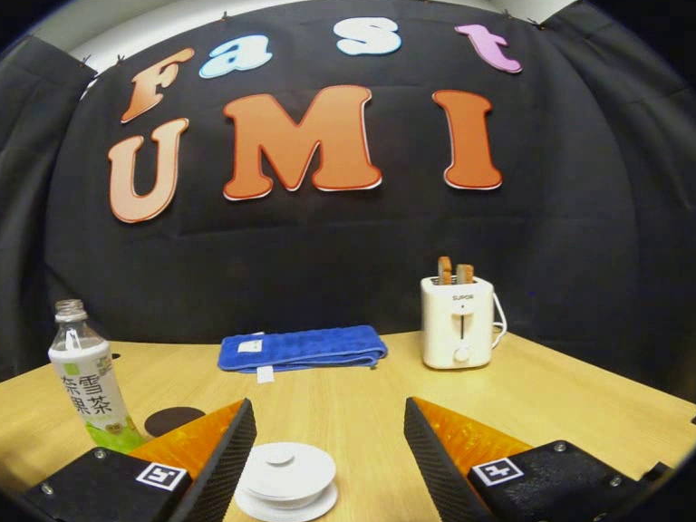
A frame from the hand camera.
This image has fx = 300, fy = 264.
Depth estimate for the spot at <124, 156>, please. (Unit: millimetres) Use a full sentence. In this image, the depth of the spot at <124, 156> is roughly 642 mm.
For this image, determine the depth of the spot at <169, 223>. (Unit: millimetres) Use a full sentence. The range from the camera to the spot at <169, 223> is 677 mm.
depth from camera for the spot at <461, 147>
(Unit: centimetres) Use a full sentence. The camera is separated from the spot at <461, 147> by 67.5 cm.
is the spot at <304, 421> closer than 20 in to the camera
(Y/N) Y
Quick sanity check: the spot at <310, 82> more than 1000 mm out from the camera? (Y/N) N
